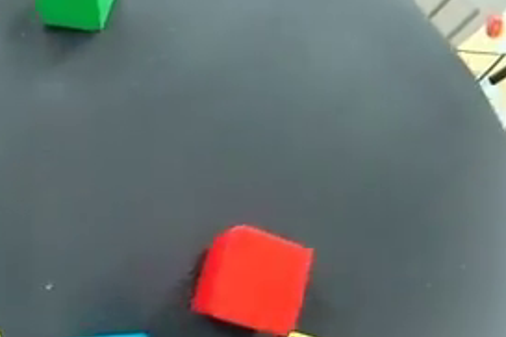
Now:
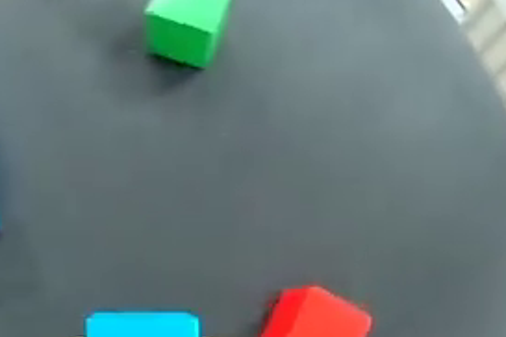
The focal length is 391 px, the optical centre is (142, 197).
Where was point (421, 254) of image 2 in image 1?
[364, 188]
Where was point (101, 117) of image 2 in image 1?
[1, 95]
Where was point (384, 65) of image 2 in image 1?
[295, 6]
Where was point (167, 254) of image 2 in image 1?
[82, 221]
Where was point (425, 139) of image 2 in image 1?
[349, 72]
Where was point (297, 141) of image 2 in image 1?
[207, 88]
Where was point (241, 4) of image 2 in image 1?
out of view
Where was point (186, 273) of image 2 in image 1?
[104, 238]
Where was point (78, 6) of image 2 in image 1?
out of view
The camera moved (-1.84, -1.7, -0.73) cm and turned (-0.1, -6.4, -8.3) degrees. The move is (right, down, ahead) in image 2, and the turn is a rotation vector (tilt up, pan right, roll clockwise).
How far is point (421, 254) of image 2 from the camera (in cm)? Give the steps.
Same point in image 1: (364, 188)
Lens distortion: too large to triangulate
Depth ≈ 15.8 cm
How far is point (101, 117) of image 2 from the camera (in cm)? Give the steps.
Same point in image 1: (1, 95)
Lens distortion: too large to triangulate
Depth ≈ 17.6 cm
